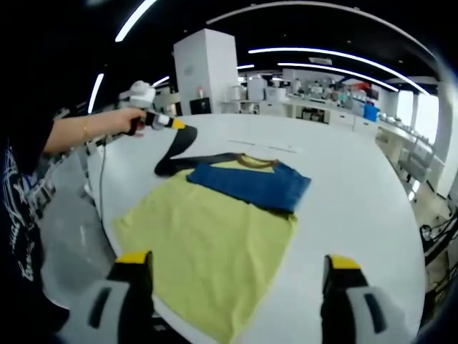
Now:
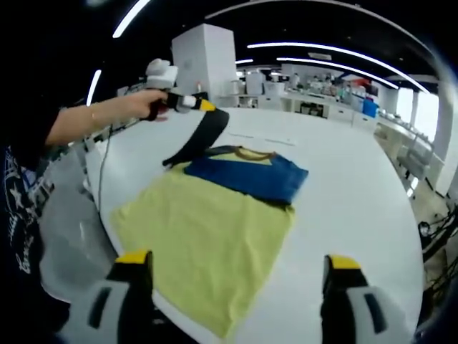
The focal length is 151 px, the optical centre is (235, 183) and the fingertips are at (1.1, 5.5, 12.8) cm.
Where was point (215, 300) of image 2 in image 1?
[217, 307]
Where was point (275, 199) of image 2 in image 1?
[277, 208]
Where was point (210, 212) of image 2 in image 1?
[212, 221]
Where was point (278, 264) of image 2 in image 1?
[280, 272]
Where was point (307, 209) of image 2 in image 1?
[309, 216]
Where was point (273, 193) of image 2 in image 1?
[275, 201]
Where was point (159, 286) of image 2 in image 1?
[160, 293]
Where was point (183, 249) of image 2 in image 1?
[185, 257]
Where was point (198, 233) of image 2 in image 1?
[200, 242]
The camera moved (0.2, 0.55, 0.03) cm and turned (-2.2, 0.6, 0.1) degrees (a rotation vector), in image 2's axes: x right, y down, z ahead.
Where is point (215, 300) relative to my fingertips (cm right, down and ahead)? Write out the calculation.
In image 1: (217, 307)
Lens distortion: too large to triangulate
Depth ~ 15.5 cm
Right of the camera ~ -2.7 cm
Down from the camera ~ 15.5 cm
From the fingertips = (right, down, depth) - fingertips = (-2.7, 15.5, 15.5) - (1.1, 5.5, 12.8) = (-3.8, 10.0, 2.7) cm
Between the fingers? no
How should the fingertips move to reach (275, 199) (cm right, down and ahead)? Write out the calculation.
In image 1: (277, 208)
Lens distortion: small
Corrected for the turn = (277, 208) rotated by (2.2, -0.6, -0.1) degrees = (275, 202)
Parallax in y = 202 - 199 = 3 px, too small to triangulate
Depth ~ 28.9 cm
Right of the camera = (x - centre x) * depth / focal length = (275 - 235) * 28.9 / 151 = 7.7 cm
Down from the camera = (y - centre y) * depth / focal length = (199 - 183) * 28.9 / 151 = 3.1 cm
From the fingertips = (right, down, depth) - fingertips = (7.7, 3.1, 28.9) - (1.1, 5.5, 12.8) = (6.6, -2.4, 16.1) cm
Between the fingers? no
